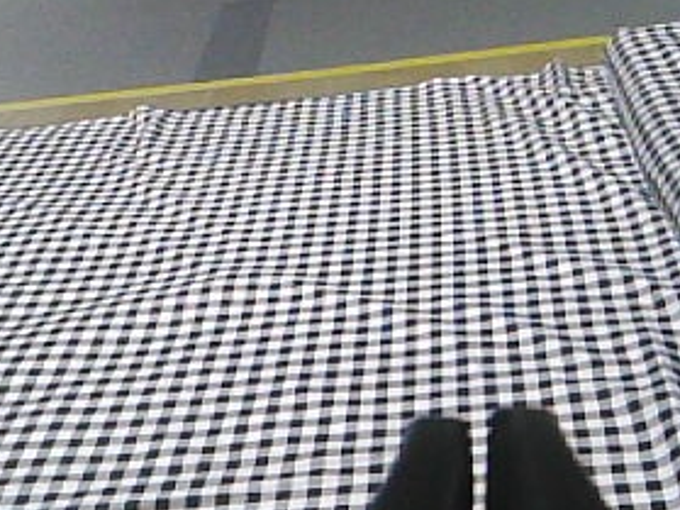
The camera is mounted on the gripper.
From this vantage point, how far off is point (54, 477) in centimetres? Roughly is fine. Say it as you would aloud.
eighty-nine centimetres

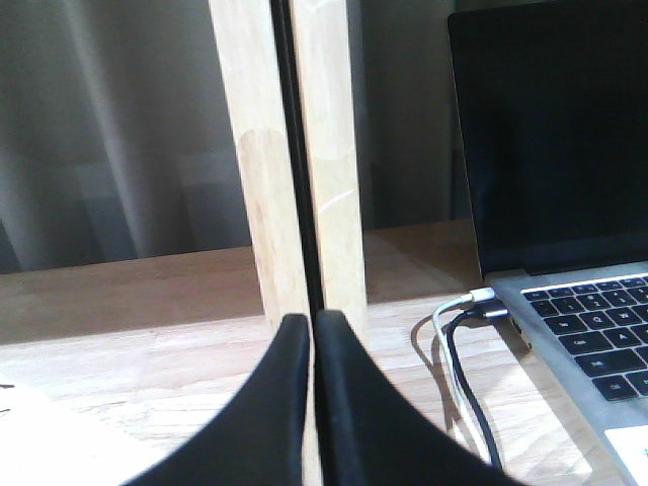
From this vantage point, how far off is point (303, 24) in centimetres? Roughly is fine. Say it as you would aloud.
sixteen centimetres

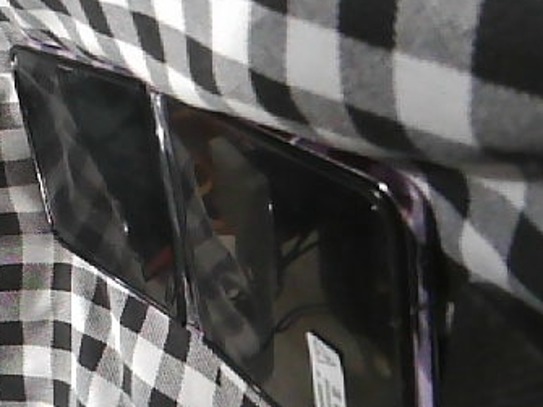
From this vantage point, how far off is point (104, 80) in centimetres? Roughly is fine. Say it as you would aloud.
twenty centimetres

